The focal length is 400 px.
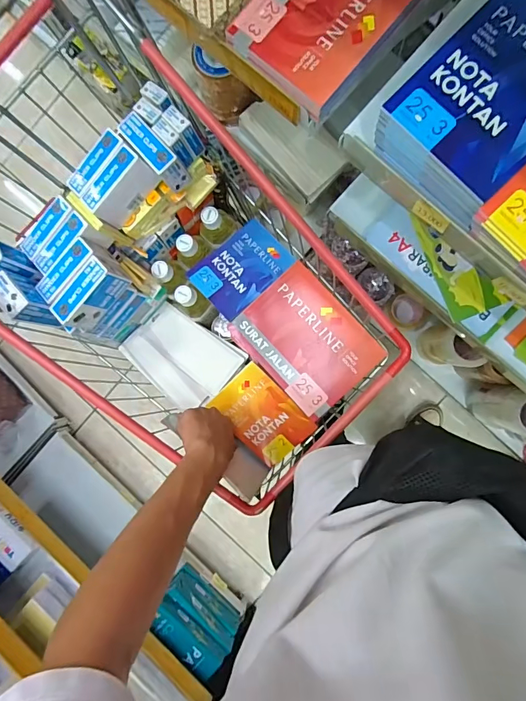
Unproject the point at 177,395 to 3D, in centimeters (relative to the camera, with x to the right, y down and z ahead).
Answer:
(-14.9, 7.7, 70.0)

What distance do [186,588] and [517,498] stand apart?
998 millimetres

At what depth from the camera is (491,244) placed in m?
0.493

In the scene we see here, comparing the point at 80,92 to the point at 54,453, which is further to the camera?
the point at 80,92

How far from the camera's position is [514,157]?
44.2cm

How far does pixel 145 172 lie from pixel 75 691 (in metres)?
0.568

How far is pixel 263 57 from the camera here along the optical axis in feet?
1.678

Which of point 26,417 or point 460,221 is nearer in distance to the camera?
point 460,221

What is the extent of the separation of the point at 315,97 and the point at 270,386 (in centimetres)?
40.3

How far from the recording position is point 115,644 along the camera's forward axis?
0.296m

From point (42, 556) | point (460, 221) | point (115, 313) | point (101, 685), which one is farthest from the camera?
point (42, 556)

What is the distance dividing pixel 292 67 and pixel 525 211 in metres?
0.327

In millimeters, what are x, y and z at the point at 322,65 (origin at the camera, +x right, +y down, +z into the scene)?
(75, -356, 504)

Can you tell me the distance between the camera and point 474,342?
79.4cm

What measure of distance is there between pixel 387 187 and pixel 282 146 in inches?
12.87

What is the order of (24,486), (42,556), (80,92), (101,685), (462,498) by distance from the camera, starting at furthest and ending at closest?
1. (80,92)
2. (24,486)
3. (42,556)
4. (462,498)
5. (101,685)

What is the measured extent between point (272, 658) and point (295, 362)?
0.429m

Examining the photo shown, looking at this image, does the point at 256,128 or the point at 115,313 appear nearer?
the point at 115,313

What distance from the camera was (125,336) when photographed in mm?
733

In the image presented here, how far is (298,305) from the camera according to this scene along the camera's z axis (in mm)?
653

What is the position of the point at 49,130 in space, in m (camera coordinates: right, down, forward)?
(-0.825, -0.854, 1.562)

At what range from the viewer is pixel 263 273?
0.677 metres

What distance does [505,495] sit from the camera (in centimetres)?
36.5
